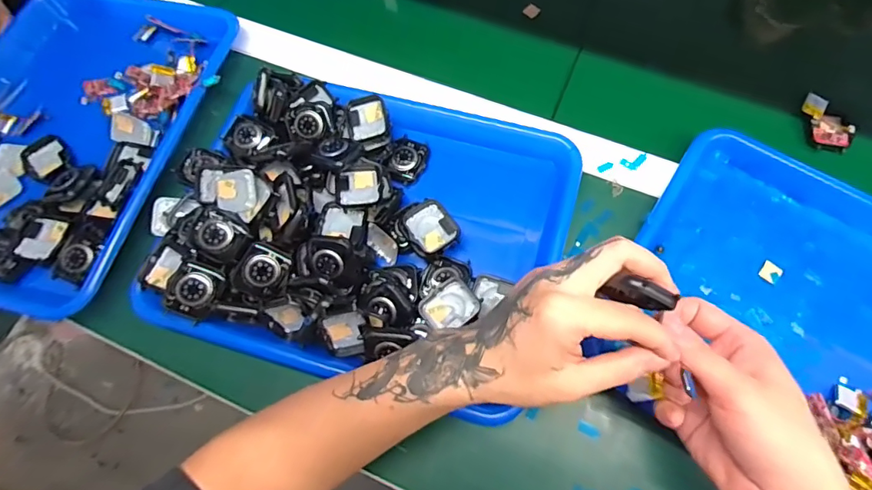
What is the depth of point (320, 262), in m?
0.374
